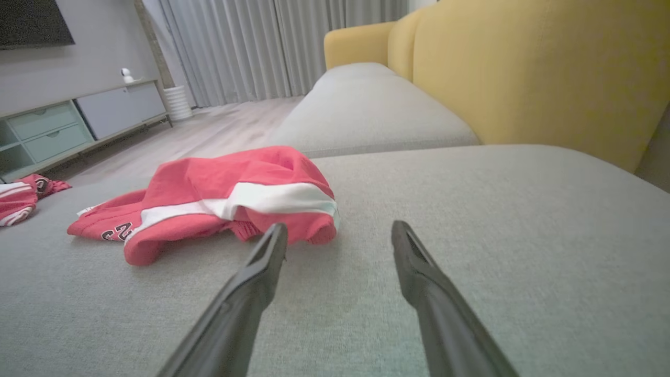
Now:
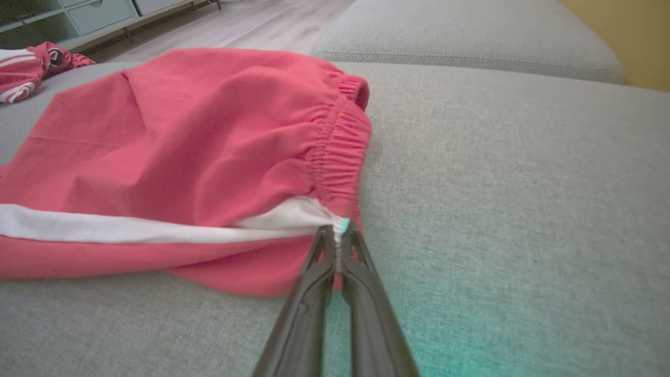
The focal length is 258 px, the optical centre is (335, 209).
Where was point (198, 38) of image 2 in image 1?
[153, 153]
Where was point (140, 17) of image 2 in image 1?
[96, 141]
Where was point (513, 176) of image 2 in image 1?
[383, 210]
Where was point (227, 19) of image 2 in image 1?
[179, 134]
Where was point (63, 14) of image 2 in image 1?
[19, 147]
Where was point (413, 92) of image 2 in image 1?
[327, 175]
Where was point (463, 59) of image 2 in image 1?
[368, 146]
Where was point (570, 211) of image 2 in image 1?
[412, 221]
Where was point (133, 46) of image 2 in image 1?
[88, 167]
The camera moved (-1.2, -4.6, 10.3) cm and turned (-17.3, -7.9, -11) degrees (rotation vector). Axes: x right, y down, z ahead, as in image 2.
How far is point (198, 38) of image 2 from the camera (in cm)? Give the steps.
Same point in image 1: (153, 153)
Lens distortion: small
Corrected for the turn = (153, 153) rotated by (17.3, 7.9, 11) degrees = (203, 38)
Disparity in x = 203 − 198 = 5 px, too small to triangulate
Estimated depth ≈ 180.8 cm
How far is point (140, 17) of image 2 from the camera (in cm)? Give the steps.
Same point in image 1: (96, 141)
Lens distortion: too large to triangulate
Estimated depth ≈ 176.9 cm
